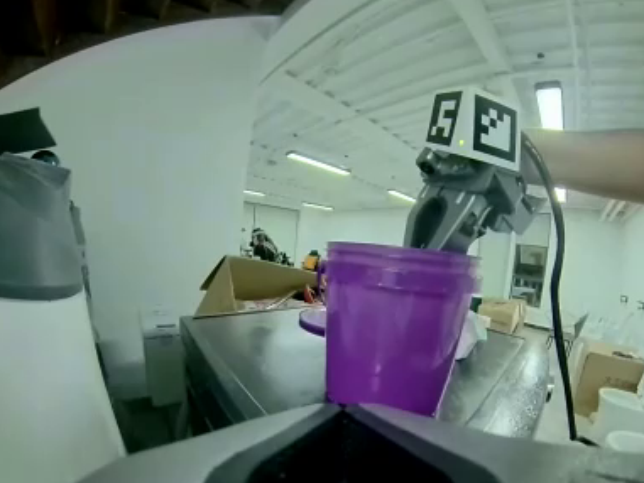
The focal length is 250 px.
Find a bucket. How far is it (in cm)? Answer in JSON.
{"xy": [396, 303], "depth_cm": 20.6}
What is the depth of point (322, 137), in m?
3.244
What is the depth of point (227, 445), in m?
0.069
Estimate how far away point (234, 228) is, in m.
1.527
